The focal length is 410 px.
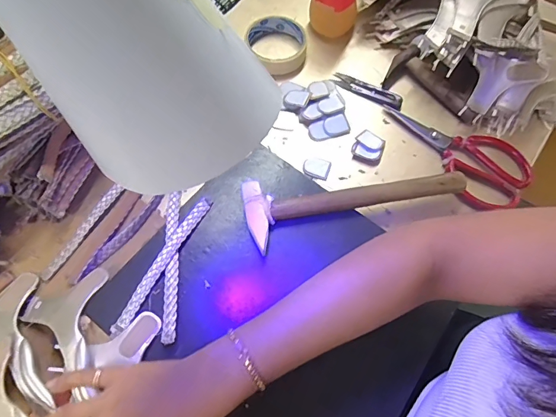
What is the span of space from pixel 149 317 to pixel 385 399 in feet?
0.79

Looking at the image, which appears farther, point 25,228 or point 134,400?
point 25,228

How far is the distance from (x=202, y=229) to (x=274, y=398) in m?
0.19

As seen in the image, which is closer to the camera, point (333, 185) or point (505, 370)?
point (505, 370)

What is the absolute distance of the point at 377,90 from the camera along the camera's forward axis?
0.55 metres

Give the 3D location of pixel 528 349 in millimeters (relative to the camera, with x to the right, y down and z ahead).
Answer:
(142, 80, 231)

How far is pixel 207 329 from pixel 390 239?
199 millimetres

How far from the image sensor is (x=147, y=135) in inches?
6.72

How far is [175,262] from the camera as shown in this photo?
432 millimetres

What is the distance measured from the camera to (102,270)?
1.441ft

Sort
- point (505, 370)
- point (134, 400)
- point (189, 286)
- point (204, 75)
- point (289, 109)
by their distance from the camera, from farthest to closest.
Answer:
point (289, 109) → point (189, 286) → point (134, 400) → point (505, 370) → point (204, 75)

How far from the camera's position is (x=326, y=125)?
526 millimetres

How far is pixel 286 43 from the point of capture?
0.59 metres

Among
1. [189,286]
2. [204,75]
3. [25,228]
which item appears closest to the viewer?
[204,75]

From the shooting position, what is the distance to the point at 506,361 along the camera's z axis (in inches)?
9.38

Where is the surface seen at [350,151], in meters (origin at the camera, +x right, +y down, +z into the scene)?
(0.091, -0.072, 0.520)

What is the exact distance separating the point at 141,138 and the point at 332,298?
0.22 meters

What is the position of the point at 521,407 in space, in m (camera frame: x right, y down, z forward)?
(0.127, 0.104, 0.212)

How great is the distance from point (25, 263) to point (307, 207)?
317mm

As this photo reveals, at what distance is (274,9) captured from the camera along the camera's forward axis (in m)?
0.61

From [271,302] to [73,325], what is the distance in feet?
0.64

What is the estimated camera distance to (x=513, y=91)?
507mm

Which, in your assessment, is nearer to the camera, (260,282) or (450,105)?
(260,282)
